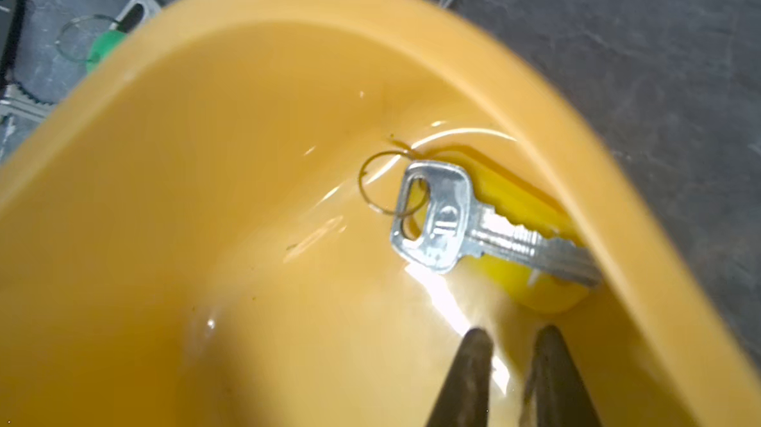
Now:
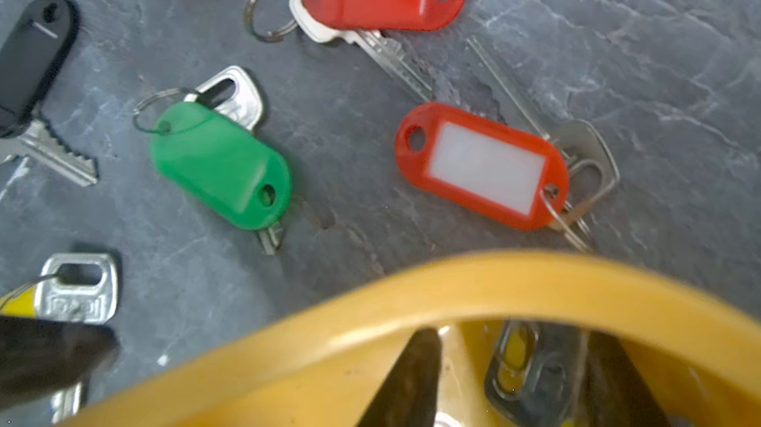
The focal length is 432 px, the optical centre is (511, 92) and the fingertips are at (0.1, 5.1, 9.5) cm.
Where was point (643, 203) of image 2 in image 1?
[480, 10]
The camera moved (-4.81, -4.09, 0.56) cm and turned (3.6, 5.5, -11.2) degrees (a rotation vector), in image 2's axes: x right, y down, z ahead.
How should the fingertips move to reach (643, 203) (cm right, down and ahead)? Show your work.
Same point in image 1: (480, 10)
Lens distortion: small
Without the rotation = (480, 10) rotated by (-3.6, -5.5, 11.2) degrees = (453, 29)
Disparity in x = 453 - 643 = -190 px
Pixels from centre = 453 - 511 = -58 px
Depth = (focal length * move right - pixels from centre * move ahead) / disparity = (432 * (-4.81) - (-58) * 0.56) / (-190) = (-2077.92 - (-32.48)) / (-190) = -2045.44 / (-190) = 10.8 cm
Right of the camera ~ 3.3 cm
Down from the camera ~ 2.6 cm
From the fingertips = (right, down, depth) - fingertips = (3.3, 2.6, 10.8) - (0.1, 5.1, 9.5) = (3.2, -2.5, 1.3) cm
If I closed now, would that point be between the fingertips? no
